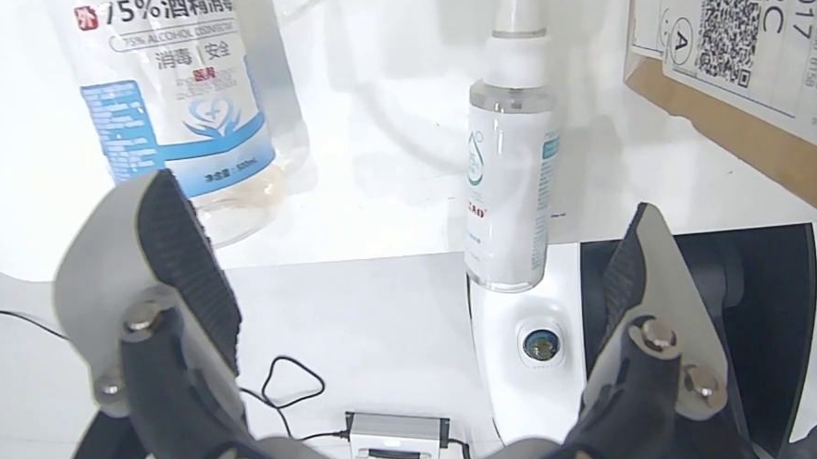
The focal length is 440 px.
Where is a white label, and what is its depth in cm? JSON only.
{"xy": [143, 17], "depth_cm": 14.5}
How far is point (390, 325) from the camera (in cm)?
106.5
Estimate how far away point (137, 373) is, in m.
0.07
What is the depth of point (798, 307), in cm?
56.7
